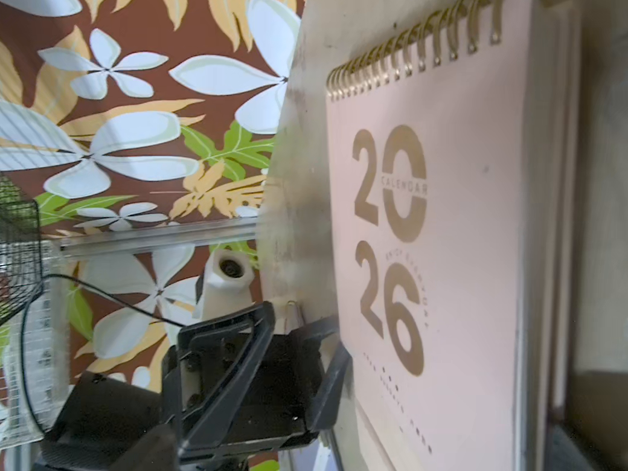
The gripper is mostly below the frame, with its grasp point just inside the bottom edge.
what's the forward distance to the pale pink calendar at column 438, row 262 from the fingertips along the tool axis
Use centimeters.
4.4
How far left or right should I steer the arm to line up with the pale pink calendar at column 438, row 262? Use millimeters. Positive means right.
+24
